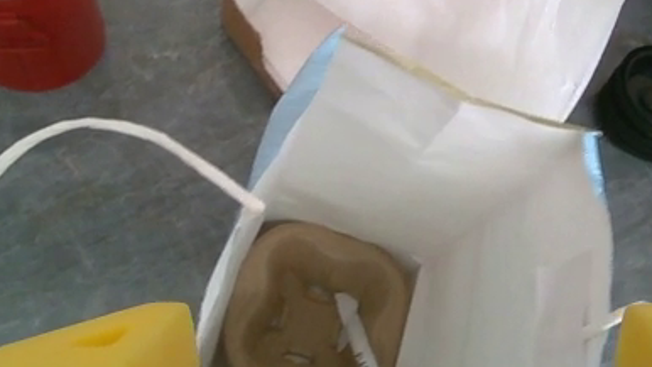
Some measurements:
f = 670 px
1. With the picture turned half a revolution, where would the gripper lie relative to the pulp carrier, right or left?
left
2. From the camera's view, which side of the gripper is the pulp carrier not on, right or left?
right
